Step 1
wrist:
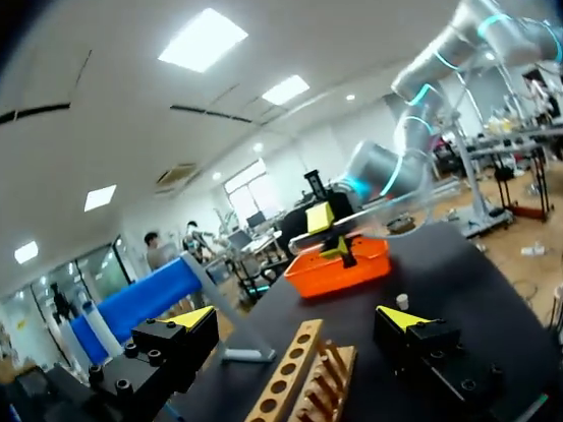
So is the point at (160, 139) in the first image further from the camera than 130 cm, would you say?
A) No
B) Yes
B
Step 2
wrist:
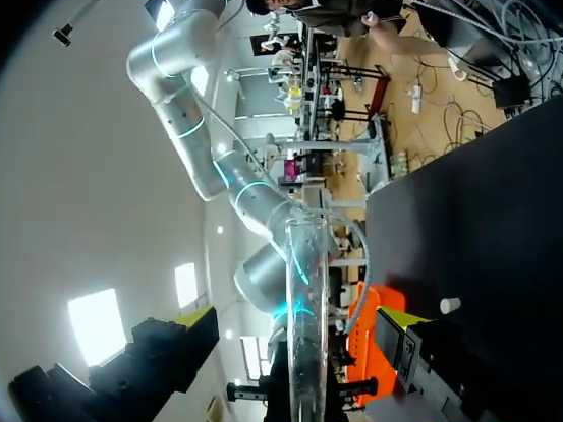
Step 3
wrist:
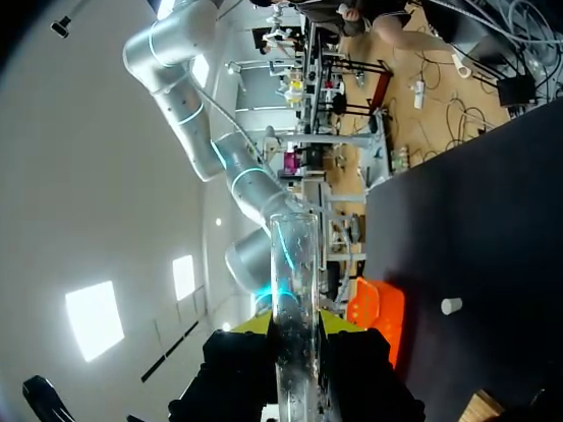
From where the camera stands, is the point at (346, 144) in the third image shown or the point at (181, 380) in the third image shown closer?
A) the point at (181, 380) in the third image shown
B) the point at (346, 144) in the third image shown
A
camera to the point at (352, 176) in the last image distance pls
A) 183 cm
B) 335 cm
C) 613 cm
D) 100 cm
B
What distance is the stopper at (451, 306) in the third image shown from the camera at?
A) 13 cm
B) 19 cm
B
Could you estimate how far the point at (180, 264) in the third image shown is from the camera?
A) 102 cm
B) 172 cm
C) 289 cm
C
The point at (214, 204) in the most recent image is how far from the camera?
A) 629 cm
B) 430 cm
B
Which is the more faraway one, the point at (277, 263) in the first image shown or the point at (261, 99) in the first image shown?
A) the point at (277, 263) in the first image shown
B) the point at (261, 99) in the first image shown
B
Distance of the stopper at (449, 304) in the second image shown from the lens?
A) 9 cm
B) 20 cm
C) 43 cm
B
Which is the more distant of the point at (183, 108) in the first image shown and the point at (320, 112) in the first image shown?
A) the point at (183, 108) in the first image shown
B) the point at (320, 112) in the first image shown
B
